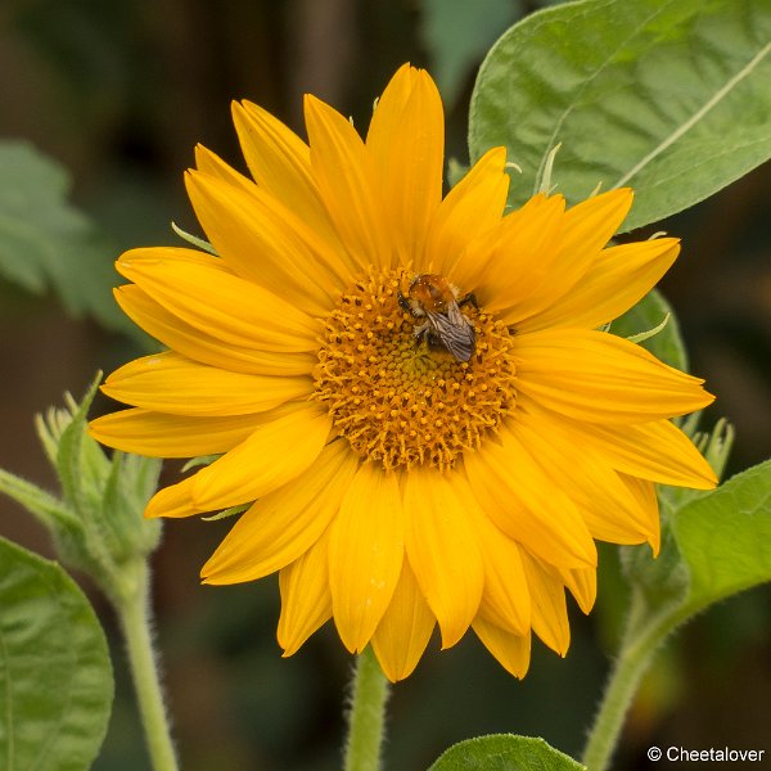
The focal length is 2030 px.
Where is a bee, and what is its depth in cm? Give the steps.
Location: (440, 315)
Edges: (414, 278), (469, 357)
Apparent size = sqrt((469 - 414)^2 + (357 - 278)^2) = 96 px
Physical size ≈ 1.4 cm
Depth = focal length * physical size / apparent size = 2030 * 1.4 / 96 = 29.6 cm
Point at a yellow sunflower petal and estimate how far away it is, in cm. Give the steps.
Location: (197, 387)
Edges: (104, 382), (307, 395)
Apparent size = sqrt((307 - 104)^2 + (395 - 382)^2) = 203 px
Physical size ≈ 2.8 cm
Depth = focal length * physical size / apparent size = 2030 * 2.8 / 203 = 28.0 cm
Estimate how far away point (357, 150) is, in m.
0.278
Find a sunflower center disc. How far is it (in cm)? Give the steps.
Location: (409, 379)
Edges: (324, 341), (499, 423)
Apparent size = sqrt((499 - 324)^2 + (423 - 341)^2) = 193 px
Physical size ≈ 2.9 cm
Depth = focal length * physical size / apparent size = 2030 * 2.9 / 193 = 30.5 cm
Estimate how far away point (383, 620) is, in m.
0.279
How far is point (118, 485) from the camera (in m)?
0.302
